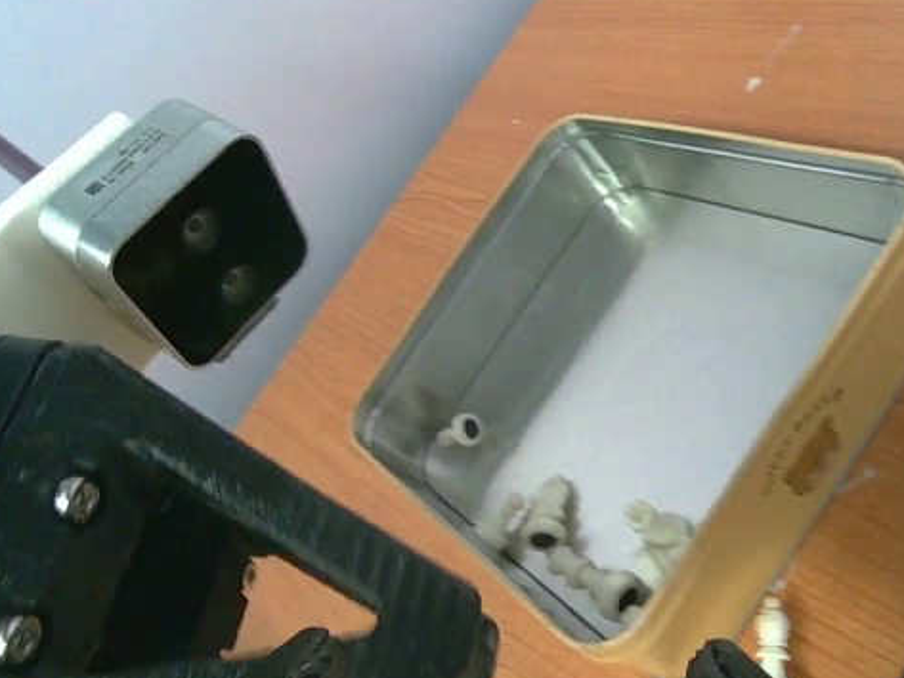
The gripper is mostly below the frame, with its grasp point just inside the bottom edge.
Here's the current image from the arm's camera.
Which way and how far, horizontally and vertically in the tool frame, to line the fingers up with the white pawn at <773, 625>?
8.4 centimeters to the right, 10.4 centimeters down

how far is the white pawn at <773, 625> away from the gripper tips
17.8 centimeters

